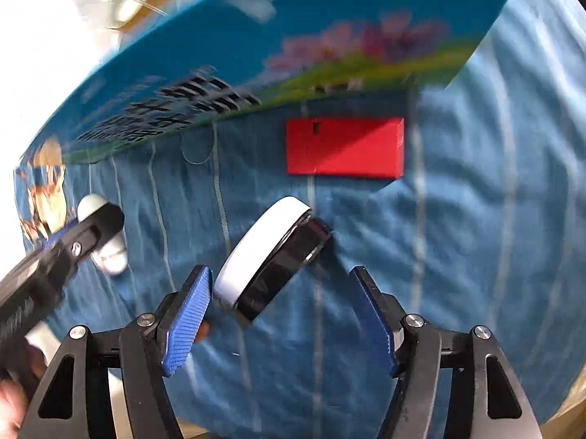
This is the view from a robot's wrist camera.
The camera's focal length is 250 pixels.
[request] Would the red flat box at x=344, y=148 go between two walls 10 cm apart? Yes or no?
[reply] Yes.
